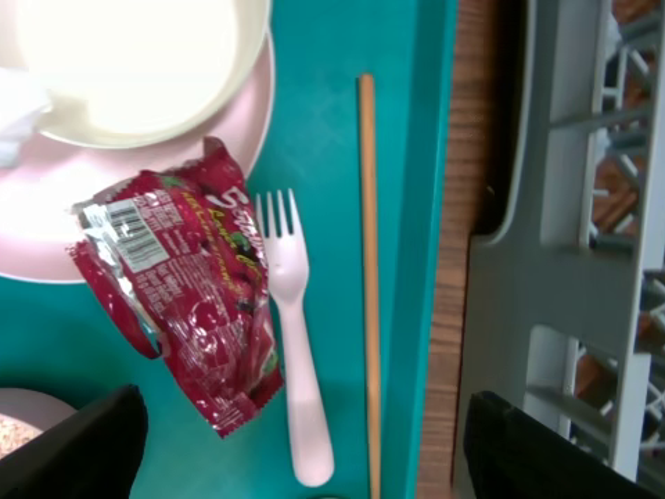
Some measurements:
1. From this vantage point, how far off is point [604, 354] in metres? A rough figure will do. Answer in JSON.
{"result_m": 0.17}
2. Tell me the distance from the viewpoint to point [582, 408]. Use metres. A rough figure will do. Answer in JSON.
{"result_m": 0.18}
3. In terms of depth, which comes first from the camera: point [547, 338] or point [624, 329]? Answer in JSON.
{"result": "point [624, 329]"}
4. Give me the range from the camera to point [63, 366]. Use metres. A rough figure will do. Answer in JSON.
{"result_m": 0.22}
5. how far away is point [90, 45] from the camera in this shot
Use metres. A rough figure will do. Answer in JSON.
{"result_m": 0.20}
